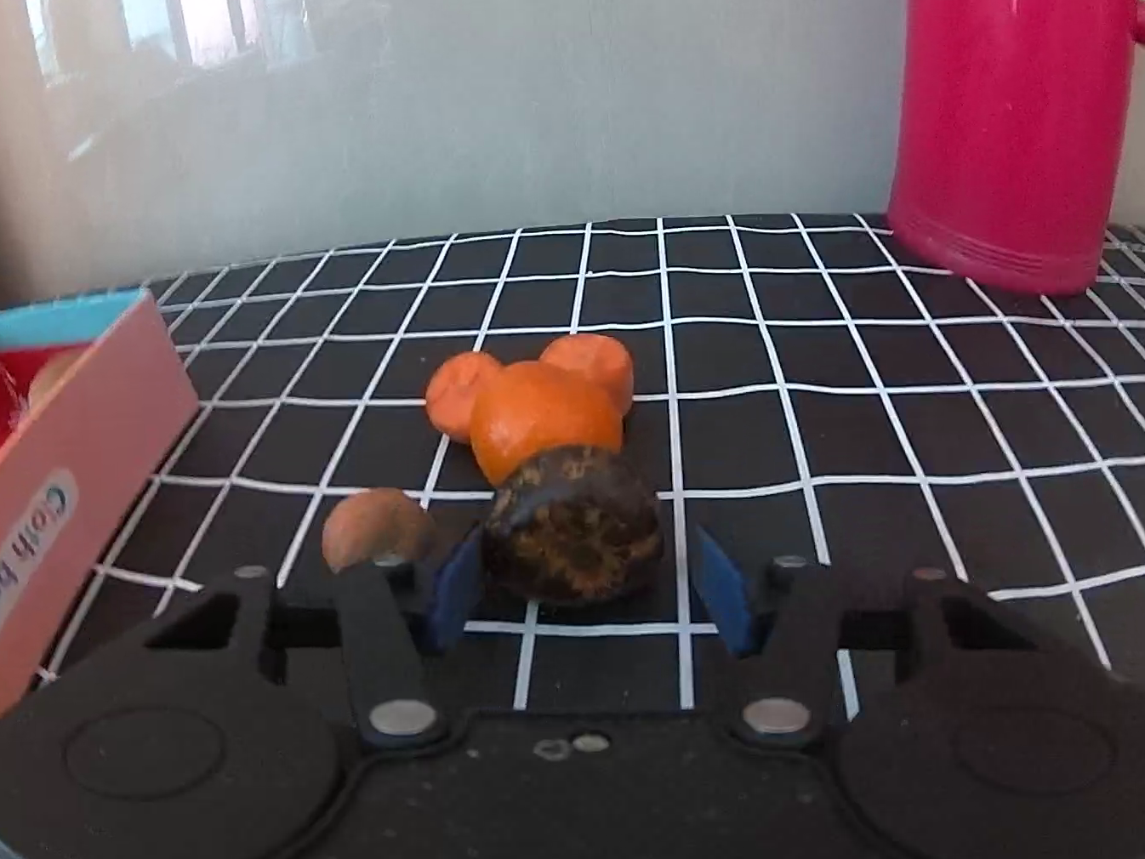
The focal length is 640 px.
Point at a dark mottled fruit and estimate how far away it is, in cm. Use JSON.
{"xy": [571, 534], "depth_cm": 14.2}
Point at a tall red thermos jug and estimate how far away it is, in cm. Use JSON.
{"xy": [1029, 19], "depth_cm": 20.1}
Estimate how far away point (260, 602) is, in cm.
7.6
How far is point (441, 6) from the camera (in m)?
0.316
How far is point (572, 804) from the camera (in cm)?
4.6
